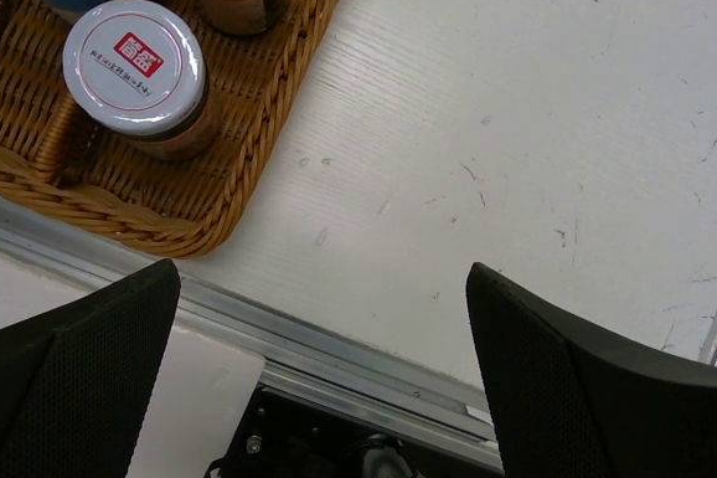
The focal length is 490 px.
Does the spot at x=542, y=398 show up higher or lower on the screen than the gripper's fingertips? lower
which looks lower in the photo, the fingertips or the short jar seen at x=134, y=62 the fingertips
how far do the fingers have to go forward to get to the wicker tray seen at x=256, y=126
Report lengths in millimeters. 127 millimeters
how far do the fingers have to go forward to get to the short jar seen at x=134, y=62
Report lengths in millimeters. 111 millimeters
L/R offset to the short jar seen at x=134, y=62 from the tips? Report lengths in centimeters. 8.8 centimeters left
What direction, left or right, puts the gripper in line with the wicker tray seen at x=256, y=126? left
